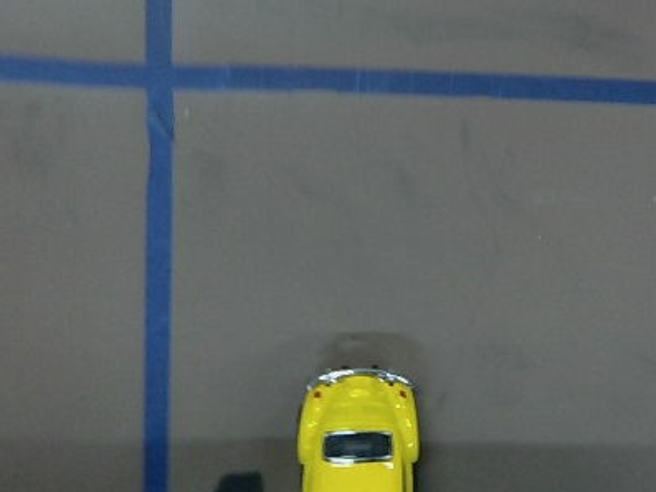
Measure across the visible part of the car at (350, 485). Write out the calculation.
Real span ≈ 4.0 cm
Opposite edges: (300, 485), (411, 487)
Span in the image = √((411 - 300)² + (487 - 485)²) = 111 px
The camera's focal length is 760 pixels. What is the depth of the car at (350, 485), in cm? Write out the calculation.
Depth = focal length × real span / span in the image = 760 × 4.0 / 111 = 27.4 cm
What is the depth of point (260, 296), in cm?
30.6
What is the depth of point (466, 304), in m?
0.31
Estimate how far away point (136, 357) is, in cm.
30.5
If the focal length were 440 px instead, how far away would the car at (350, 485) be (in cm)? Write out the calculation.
Depth = focal length × real span / span in the image = 440 × 4.0 / 111 = 15.9 cm
